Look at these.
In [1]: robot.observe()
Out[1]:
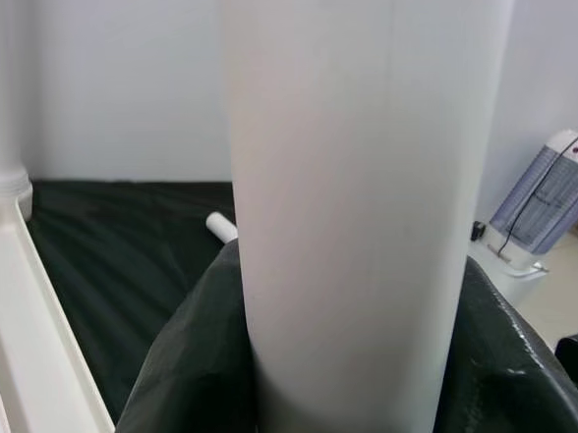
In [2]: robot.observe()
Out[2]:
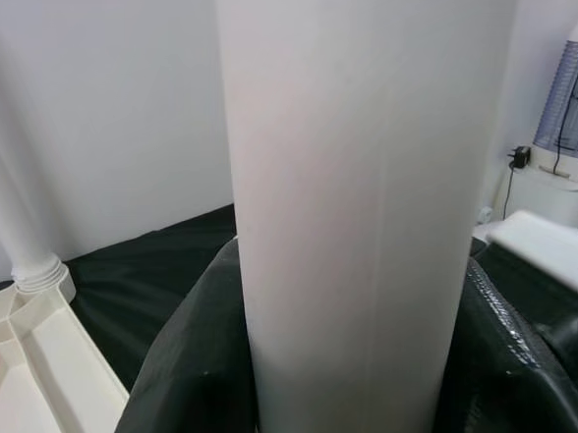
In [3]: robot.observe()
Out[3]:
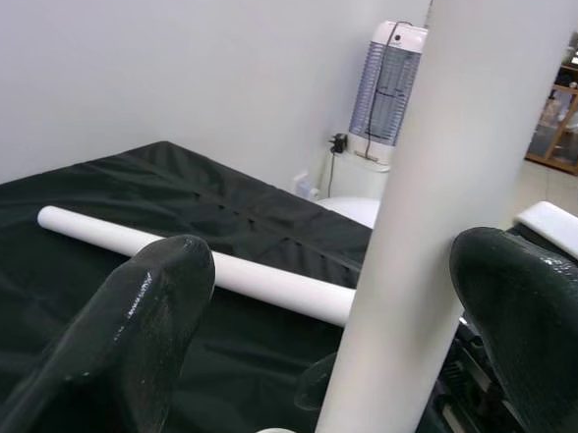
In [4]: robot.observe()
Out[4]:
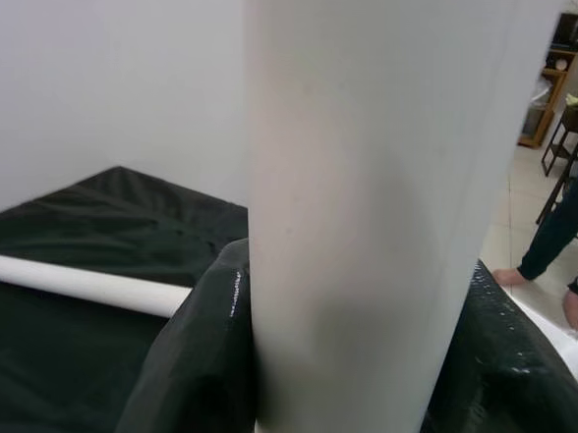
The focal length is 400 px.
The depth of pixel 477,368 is 0.06 m.
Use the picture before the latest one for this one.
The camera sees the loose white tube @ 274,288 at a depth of 0.36 m.
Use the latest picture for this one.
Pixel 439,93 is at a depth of 0.05 m.
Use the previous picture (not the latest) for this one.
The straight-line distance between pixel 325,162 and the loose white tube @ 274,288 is 0.87 m.
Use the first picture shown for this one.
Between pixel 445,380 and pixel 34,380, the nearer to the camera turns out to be pixel 445,380.
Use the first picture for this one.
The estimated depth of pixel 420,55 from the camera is 0.05 m.
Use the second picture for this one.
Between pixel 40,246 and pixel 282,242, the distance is 0.53 m.
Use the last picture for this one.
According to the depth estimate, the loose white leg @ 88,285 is 0.37 m from the camera.
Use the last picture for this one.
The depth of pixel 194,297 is 0.07 m.
